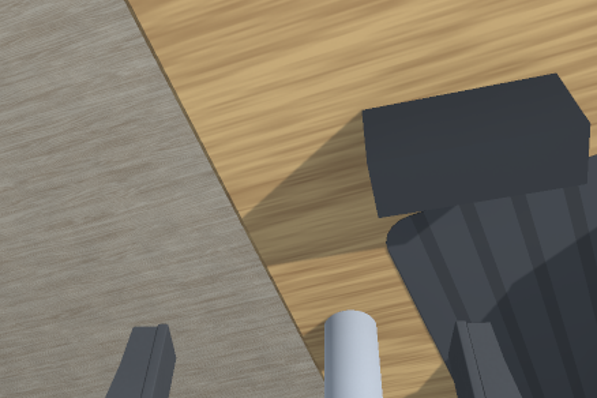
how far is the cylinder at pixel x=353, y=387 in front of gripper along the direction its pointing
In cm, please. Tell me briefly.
3.7 centimetres ahead.
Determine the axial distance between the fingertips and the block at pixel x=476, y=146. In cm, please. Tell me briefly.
4.6 centimetres along the approach axis.
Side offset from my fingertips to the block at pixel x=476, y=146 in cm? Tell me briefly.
My estimate is 4.3 centimetres to the right.
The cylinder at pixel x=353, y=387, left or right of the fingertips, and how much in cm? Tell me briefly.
1.4 centimetres to the right.
